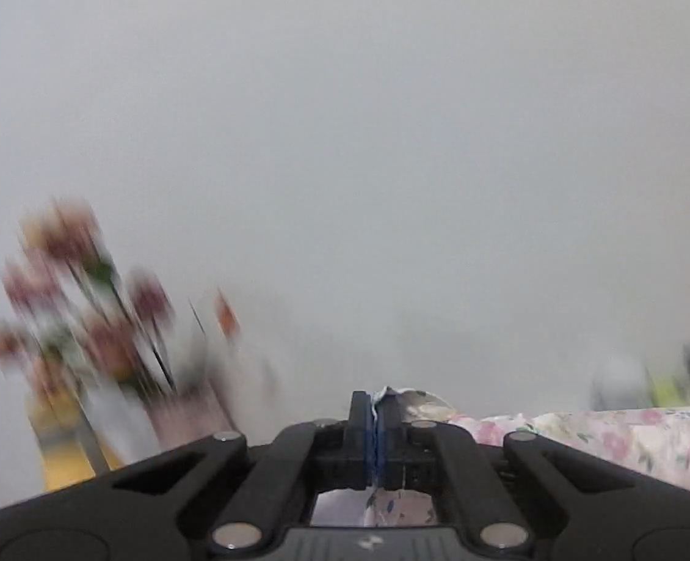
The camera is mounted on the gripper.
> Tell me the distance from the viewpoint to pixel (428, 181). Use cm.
64.0 centimetres.
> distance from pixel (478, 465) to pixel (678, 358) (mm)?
739 millimetres.
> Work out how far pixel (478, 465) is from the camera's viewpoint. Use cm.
8.5 centimetres.
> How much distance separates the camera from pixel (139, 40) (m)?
0.680 metres.
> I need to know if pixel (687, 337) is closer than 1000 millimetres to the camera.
Yes.
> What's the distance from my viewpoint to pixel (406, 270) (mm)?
666 millimetres.
